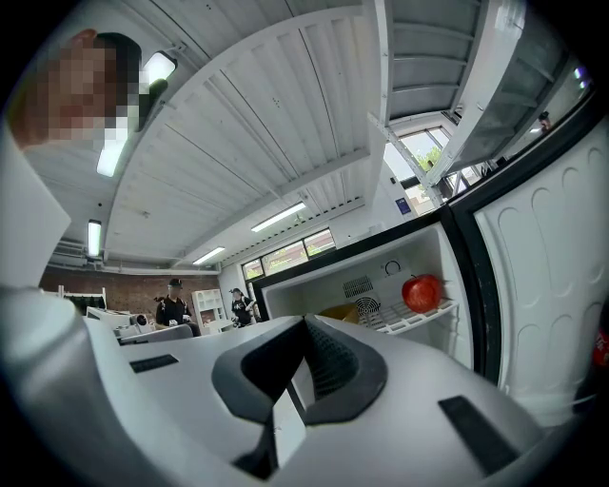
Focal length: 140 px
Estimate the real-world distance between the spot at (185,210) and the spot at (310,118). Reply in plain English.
It comes to 241 cm.
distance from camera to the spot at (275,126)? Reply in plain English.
It's 136 cm away.
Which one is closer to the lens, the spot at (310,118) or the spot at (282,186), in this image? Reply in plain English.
I'd say the spot at (310,118).
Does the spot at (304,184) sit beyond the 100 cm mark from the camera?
yes
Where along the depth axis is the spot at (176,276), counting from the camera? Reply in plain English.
Its depth is about 339 cm.
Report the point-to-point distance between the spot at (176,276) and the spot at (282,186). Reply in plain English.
Best guess: 408 cm.
